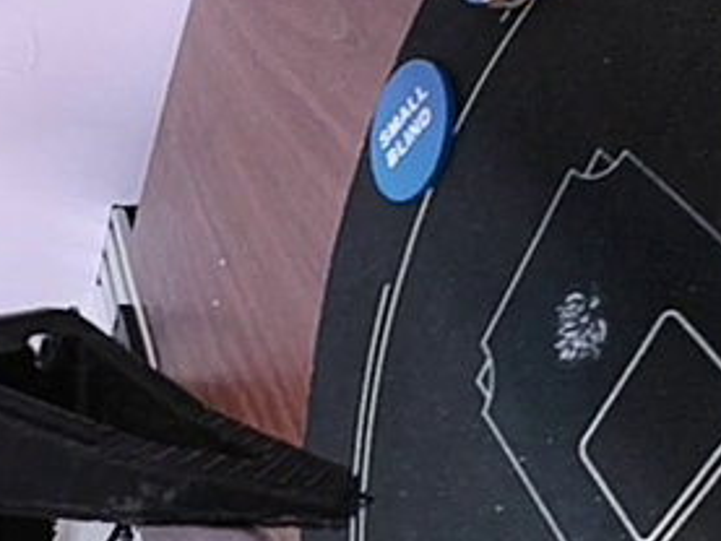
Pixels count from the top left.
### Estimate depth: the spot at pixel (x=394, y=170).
300 mm

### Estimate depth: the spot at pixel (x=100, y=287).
747 mm

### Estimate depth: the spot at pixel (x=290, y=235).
391 mm

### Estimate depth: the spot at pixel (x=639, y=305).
200 mm

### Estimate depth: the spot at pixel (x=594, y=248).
214 mm

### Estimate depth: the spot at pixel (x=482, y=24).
266 mm

